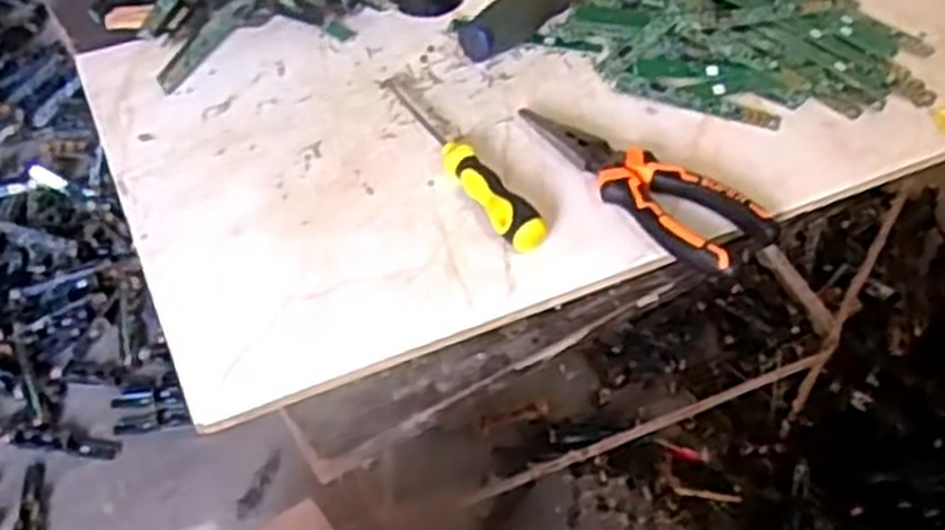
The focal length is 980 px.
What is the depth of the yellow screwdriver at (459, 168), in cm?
54.0
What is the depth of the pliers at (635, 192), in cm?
53.9
